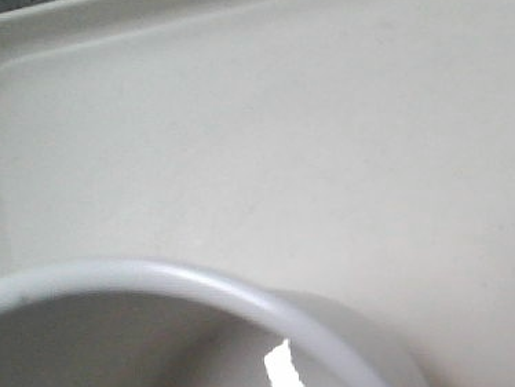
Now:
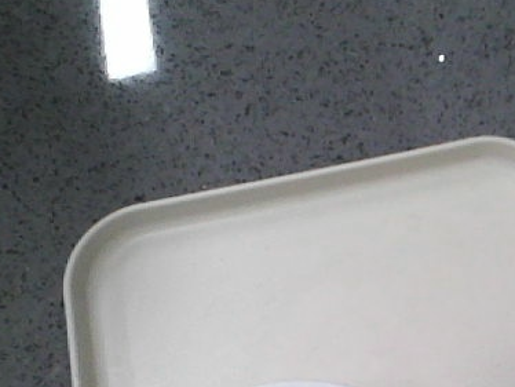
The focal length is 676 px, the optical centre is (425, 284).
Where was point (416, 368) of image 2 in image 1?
[387, 232]
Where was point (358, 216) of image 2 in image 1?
[308, 28]
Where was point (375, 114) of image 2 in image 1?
out of view
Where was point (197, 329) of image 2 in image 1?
[91, 185]
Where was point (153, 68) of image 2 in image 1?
out of view
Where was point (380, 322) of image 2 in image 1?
[338, 172]
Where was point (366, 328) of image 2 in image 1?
[320, 180]
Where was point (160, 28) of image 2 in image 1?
out of view
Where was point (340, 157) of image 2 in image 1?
out of view
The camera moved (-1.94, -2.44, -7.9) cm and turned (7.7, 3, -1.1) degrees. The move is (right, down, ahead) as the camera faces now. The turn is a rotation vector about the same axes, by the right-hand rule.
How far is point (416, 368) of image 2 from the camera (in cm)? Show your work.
In image 1: (387, 232)
Lens distortion: small
With the camera's turn undone = (387, 232) rotated by (-7.7, -3, 1.1) degrees = (352, 322)
Disparity in x = 352 - 416 = -64 px
Pixels from centre = 352 - 425 = -73 px
Depth = (focal length · move right - pixels from centre · move ahead) / disparity = (676 · (-1.94) - (-73) · (-7.9)) / (-64) = (-1311.44 - 576.7) / (-64) = -1888.14 / (-64) = 29.5 cm
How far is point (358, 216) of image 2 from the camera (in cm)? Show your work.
In image 1: (308, 28)
Lens distortion: small
With the camera's turn undone = (308, 28) rotated by (-7.7, -3, 1.1) degrees = (281, 123)
Disparity in y = 123 - 216 = -93 px
Pixels from centre = 123 - 284 = -161 px
Depth = (focal length · move down - pixels from centre · move ahead) / disparity = (676 · (-2.44) - (-161) · (-7.9)) / (-93) = (-1649.44 - 1271.9) / (-93) = -2921.34 / (-93) = 31.4 cm
